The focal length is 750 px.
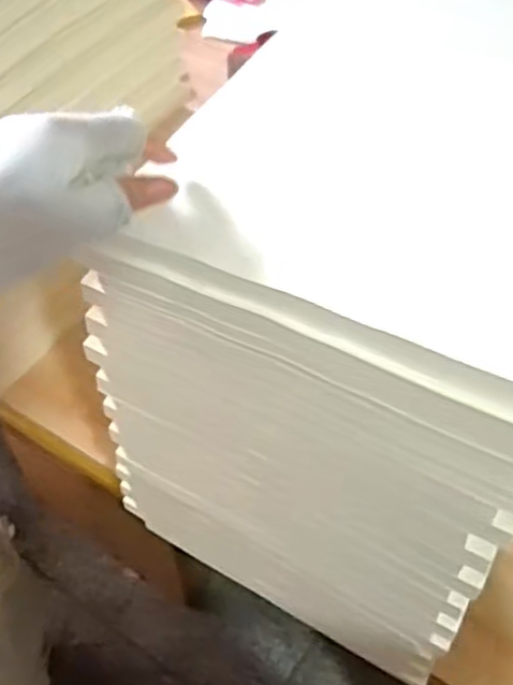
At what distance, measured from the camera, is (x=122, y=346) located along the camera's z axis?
47.9 centimetres

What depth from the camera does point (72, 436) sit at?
2.578 feet

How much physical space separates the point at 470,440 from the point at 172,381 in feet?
0.621

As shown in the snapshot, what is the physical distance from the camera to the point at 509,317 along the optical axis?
37.7 centimetres

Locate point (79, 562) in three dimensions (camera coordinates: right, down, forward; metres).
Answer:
(-0.350, 0.433, 1.507)

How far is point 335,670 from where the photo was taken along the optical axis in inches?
54.50

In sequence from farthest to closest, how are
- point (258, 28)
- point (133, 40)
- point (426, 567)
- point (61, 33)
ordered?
1. point (258, 28)
2. point (133, 40)
3. point (61, 33)
4. point (426, 567)

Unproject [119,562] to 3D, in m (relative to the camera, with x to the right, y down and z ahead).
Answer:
(-0.271, 0.431, 1.503)

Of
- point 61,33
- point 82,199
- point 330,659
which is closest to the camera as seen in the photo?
point 82,199

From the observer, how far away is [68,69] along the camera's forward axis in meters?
0.680

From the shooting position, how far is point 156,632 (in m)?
1.429

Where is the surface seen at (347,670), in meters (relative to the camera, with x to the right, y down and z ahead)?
(0.159, 0.578, 1.380)

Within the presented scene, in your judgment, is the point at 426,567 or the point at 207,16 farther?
the point at 207,16

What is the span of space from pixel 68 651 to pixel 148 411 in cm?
98.0

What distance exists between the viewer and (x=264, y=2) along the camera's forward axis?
1.226 m

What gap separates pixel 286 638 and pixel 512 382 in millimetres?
1206

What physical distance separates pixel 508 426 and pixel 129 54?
1.820ft

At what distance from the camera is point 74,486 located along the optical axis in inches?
61.38

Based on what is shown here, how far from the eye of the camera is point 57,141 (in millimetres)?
346

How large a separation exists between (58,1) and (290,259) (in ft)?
1.289

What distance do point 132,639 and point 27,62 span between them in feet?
3.687

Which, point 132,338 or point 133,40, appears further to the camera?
point 133,40

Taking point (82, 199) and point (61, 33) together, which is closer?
point (82, 199)
